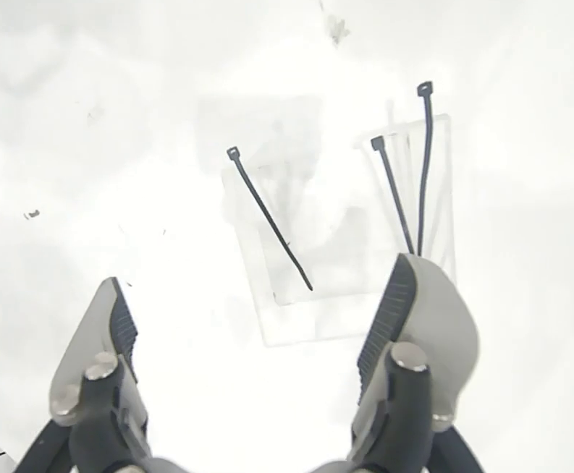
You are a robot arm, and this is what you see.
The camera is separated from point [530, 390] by 0.206 m.
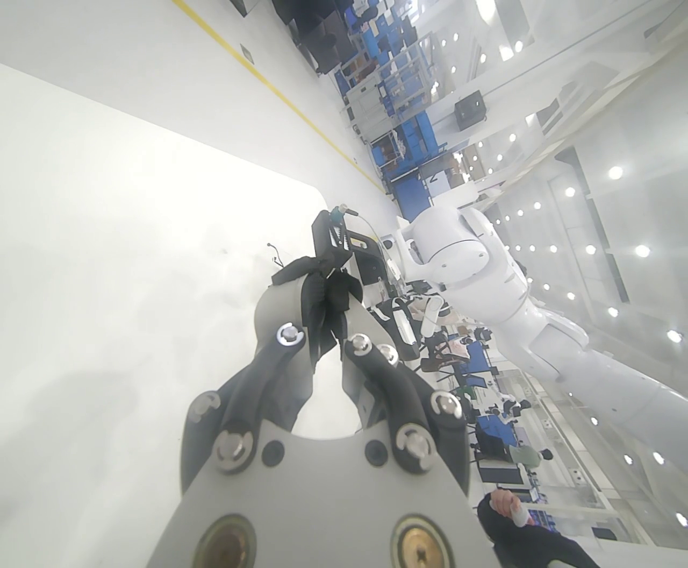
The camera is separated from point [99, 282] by 0.217 m.
